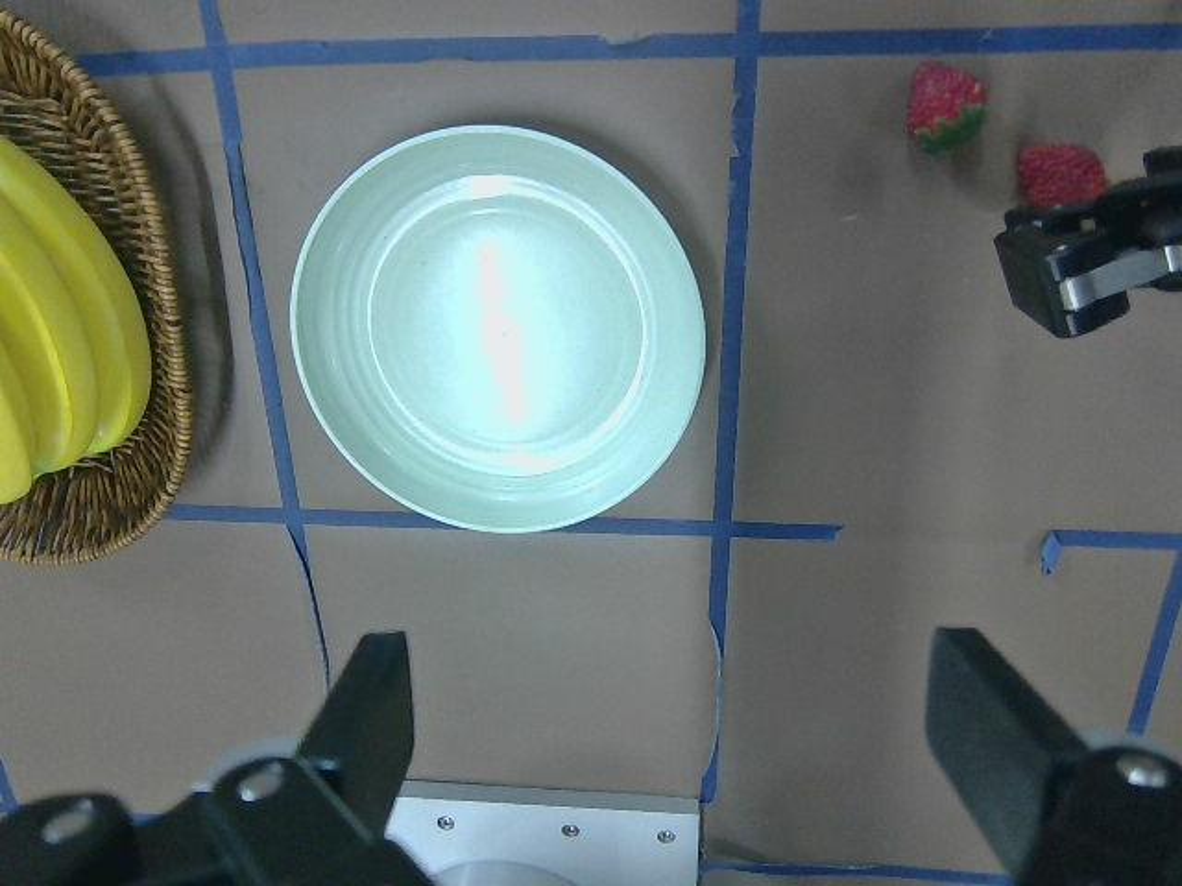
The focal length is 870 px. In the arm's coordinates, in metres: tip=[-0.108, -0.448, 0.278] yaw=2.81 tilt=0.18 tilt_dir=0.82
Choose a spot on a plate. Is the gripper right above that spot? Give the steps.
Plate: pixel (499, 331)
Spot straight below the gripper: (683, 320)
Error right in the image ≈ -0.088 m
Error up in the image ≈ -0.007 m
Image right, in the arm's axes = (cos(yaw), sin(yaw)) = (cos(2.81), sin(2.81)) = (-0.946, 0.326)
Image up, in the arm's axes = (-sin(yaw), cos(yaw)) = (-0.326, -0.946)
Move = error right · image right + error up · image up = -0.088 · (-0.946, 0.326) + (-0.007) · (-0.326, -0.946) = (0.086, -0.022) m
New position = tip + move = (-0.108, -0.448) + (0.086, -0.022) = (-0.022, -0.470) m
Length of the move = √(0.086² + (-0.022)²) = 0.089 m
Lined up (within 0.02 m)? 0.089 ≥ 0.02, so no
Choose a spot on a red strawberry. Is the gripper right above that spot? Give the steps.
Red strawberry: pixel (946, 102)
Spot straight below the gripper: (683, 320)
Error right in the image ≈ 0.104 m
Error up in the image ≈ 0.093 m
Image right, in the arm's axes = (cos(yaw), sin(yaw)) = (cos(2.81), sin(2.81)) = (-0.946, 0.326)
Image up, in the arm's axes = (-sin(yaw), cos(yaw)) = (-0.326, -0.946)
Move = error right · image right + error up · image up = 0.104 · (-0.946, 0.326) + 0.093 · (-0.326, -0.946) = (-0.129, -0.054) m
New position = tip + move = (-0.108, -0.448) + (-0.129, -0.054) = (-0.237, -0.502) m
Length of the move = √((-0.129)² + (-0.054)²) = 0.140 m
Lined up (within 0.02 m)? 0.140 ≥ 0.02, so no
